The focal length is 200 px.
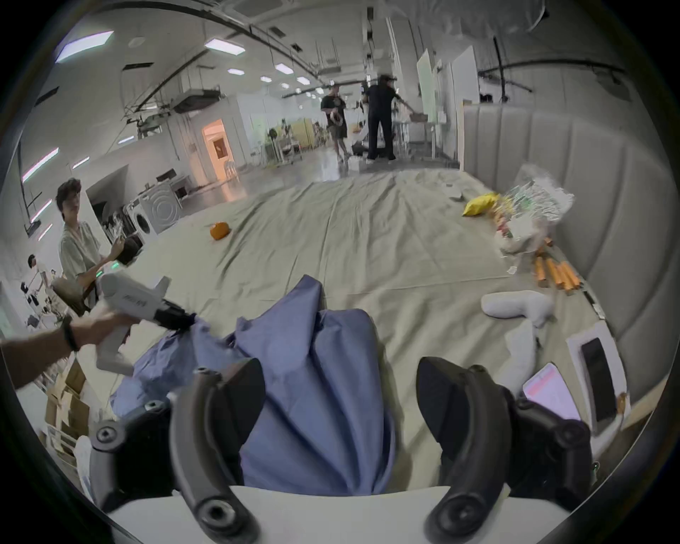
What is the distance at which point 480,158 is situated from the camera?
0.605 m

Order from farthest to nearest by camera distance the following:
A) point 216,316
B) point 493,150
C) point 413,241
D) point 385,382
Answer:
point 493,150 > point 413,241 > point 216,316 > point 385,382

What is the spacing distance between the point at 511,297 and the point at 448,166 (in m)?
3.320

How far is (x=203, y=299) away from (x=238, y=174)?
7063mm

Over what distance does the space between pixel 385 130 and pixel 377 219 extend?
3.392m

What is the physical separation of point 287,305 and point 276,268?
132 mm

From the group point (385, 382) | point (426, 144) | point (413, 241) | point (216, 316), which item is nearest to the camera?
point (385, 382)

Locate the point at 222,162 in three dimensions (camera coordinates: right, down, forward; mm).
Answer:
(-4267, -3974, 5757)

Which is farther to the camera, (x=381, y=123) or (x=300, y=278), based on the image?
(x=381, y=123)

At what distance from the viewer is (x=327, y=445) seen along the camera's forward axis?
16.2 cm

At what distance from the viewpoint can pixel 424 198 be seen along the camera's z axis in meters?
0.592

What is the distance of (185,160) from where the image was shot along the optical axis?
5142 mm

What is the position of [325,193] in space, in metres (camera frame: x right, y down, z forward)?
(-0.060, -0.314, 0.765)

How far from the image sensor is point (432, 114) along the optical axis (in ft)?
8.077

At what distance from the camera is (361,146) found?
3.328 meters

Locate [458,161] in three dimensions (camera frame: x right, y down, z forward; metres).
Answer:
(1.919, -1.803, 2.594)

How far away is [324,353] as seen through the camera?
0.813ft

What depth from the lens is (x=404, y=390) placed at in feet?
0.685

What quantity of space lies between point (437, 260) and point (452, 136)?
11.664 feet

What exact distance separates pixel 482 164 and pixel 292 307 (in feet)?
2.854

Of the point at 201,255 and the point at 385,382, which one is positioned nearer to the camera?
the point at 385,382

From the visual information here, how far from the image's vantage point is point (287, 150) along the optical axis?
568.9 centimetres

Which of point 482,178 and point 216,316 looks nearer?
point 216,316
